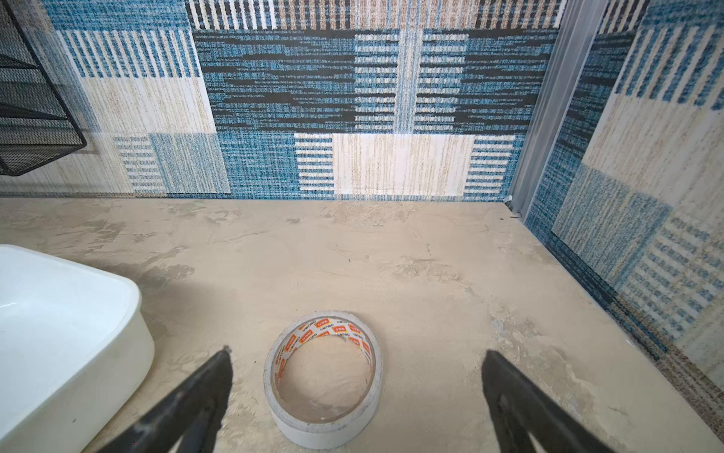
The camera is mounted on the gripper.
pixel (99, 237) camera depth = 38.2cm.
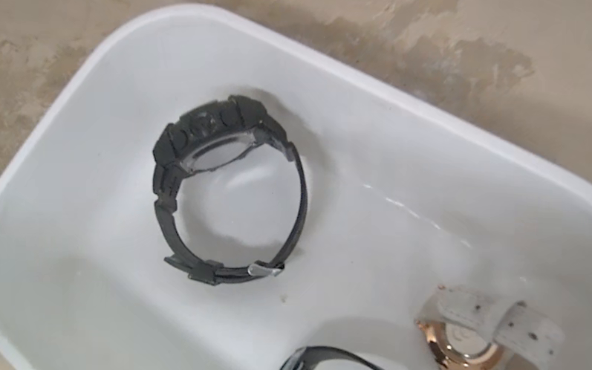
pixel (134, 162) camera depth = 28.3cm.
